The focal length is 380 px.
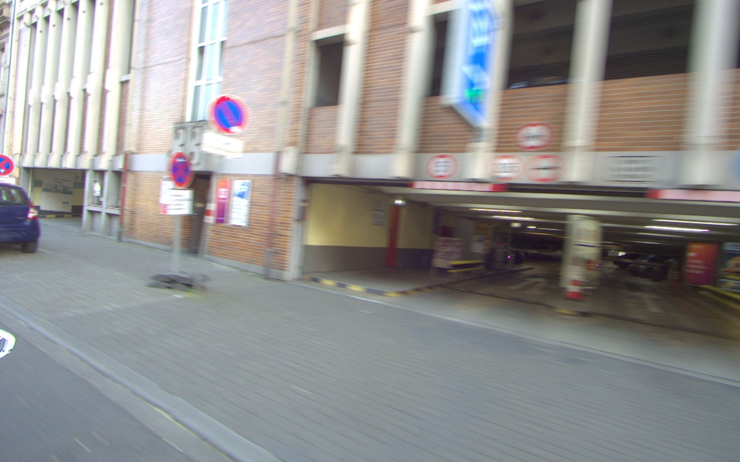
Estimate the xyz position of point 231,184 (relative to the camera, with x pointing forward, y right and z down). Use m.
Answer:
(8.90, -3.28, -1.28)

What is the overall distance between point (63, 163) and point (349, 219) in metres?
11.8

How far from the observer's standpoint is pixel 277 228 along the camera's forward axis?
26.5ft

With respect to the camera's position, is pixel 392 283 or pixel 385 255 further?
pixel 385 255

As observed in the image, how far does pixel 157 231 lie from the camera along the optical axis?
1053 cm

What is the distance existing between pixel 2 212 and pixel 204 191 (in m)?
4.10

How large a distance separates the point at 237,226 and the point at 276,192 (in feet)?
5.18

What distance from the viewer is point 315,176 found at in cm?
772

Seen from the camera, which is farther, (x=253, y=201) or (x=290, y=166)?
(x=253, y=201)

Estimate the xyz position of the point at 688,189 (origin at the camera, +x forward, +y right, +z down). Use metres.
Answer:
(4.59, 3.82, -0.60)

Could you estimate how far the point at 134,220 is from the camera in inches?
441

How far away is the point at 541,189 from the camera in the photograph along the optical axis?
5791 mm

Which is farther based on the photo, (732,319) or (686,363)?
(732,319)

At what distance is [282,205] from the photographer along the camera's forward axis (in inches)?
317

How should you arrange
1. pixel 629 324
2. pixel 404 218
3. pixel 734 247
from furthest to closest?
pixel 734 247
pixel 404 218
pixel 629 324

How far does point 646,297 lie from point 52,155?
2131 centimetres

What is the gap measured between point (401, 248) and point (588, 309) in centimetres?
615

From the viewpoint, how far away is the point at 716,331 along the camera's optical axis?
7.39m

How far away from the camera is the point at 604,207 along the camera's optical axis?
8431 millimetres

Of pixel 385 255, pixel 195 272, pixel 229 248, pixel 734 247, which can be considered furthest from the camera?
pixel 734 247

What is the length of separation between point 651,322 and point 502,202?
13.0 ft

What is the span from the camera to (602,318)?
7509mm

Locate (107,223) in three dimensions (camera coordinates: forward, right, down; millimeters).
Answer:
(12253, -8518, -545)
